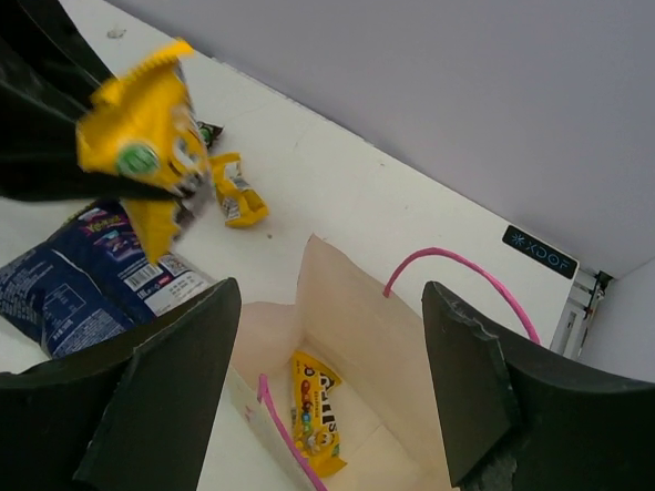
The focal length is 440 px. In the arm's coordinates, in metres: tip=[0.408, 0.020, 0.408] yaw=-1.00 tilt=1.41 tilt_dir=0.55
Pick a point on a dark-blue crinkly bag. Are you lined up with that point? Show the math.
Dark-blue crinkly bag: pixel (67, 282)
Where the gripper would land, going straight down: (301, 425)
Gap right in the picture: about -0.260 m
Gap up in the picture: about 0.130 m
Picture right, in the arm's axes = (cos(yaw), sin(yaw)) = (cos(-1.00), sin(-1.00)) = (0.540, -0.841)
Picture up, in the arm's axes = (-sin(yaw), cos(yaw)) = (0.841, 0.540)
Move = gap right * picture right + gap up * picture up = -0.260 * (0.540, -0.841) + 0.130 * (0.841, 0.540) = (-0.031, 0.289) m
Target = tip + move = (0.408, 0.020) + (-0.031, 0.289) = (0.377, 0.309) m
Distance to move = sqrt((-0.031)^2 + 0.289^2) = 0.291 m
Lined up (within 0.02 m)? 0.291 >= 0.02, so no
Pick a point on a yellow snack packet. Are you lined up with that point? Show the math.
Yellow snack packet: pixel (144, 153)
Where the gripper would land, going straight down: (301, 425)
Gap right in the picture: about -0.076 m
Gap up in the picture: about 0.056 m
Picture right, in the arm's axes = (cos(yaw), sin(yaw)) = (cos(-1.00), sin(-1.00)) = (0.540, -0.841)
Picture up, in the arm's axes = (-sin(yaw), cos(yaw)) = (0.841, 0.540)
Move = gap right * picture right + gap up * picture up = -0.076 * (0.540, -0.841) + 0.056 * (0.841, 0.540) = (0.006, 0.094) m
Target = tip + move = (0.408, 0.020) + (0.006, 0.094) = (0.414, 0.114) m
Distance to move = sqrt(0.006^2 + 0.094^2) = 0.094 m
Lined up (within 0.02 m)? 0.094 >= 0.02, so no
